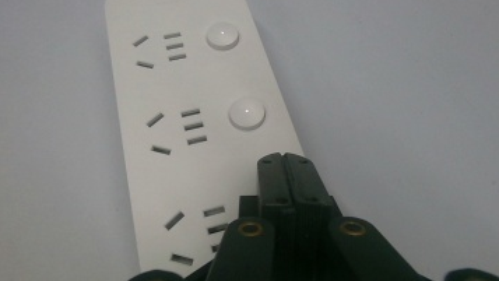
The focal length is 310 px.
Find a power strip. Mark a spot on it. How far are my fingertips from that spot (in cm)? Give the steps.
Where the fingertips would meet: pixel (272, 178), depth ≈ 11.2 cm
Power strip: pixel (204, 118), depth ≈ 12.2 cm
Ahead = object depth - fingertip depth = 12.2 - 11.2 = 1.0 cm
Right of the fingertips ≈ -2.6 cm
Down from the fingertips ≈ -2.3 cm
Distance = √(ahead² + right² + down²) = √(1.0² + (-2.6)² + (-2.3)²) = 3.6 cm
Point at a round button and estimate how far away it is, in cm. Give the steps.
Position in the image: (222, 31)
Opposite edges: (207, 36), (238, 36)
Size in pixels = 238 - 207 = 31 px
Actual size ≈ 1.4 cm
Depth = focal length · actual size / size in pixels = 310 · 1.4 / 31 = 14.0 cm
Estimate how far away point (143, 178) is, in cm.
11.2
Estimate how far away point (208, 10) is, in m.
0.143
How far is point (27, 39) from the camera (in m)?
0.175
